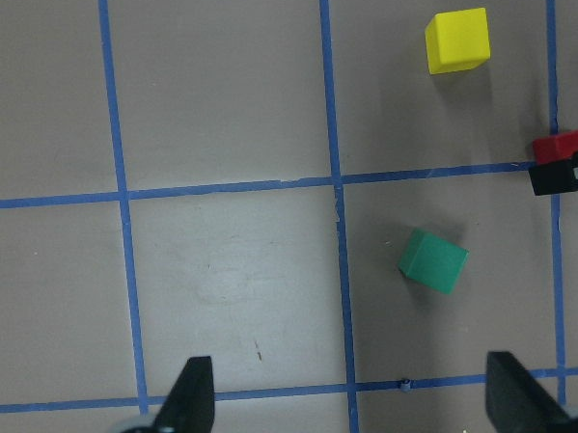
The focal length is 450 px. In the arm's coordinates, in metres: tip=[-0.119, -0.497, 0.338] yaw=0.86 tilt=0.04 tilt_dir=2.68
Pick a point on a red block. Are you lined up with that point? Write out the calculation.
Red block: at (561, 146)
Spot straight below the gripper: (326, 235)
Offset right in the image ≈ 0.235 m
Offset up in the image ≈ 0.095 m
Image right, in the arm's axes = (cos(yaw), sin(yaw)) = (cos(0.86), sin(0.86)) = (0.652, 0.758)
Image up, in the arm's axes = (-sin(yaw), cos(yaw)) = (-0.758, 0.652)
Move = offset right * image right + offset up * image up = 0.235 * (0.652, 0.758) + 0.095 * (-0.758, 0.652) = (0.081, 0.240) m
Goal = tip + move = (-0.119, -0.497) + (0.081, 0.240) = (-0.038, -0.257) m
Length of the move = sqrt(0.081^2 + 0.240^2) = 0.253 m
Lined up (within 0.02 m)? 0.253 >= 0.02, so no
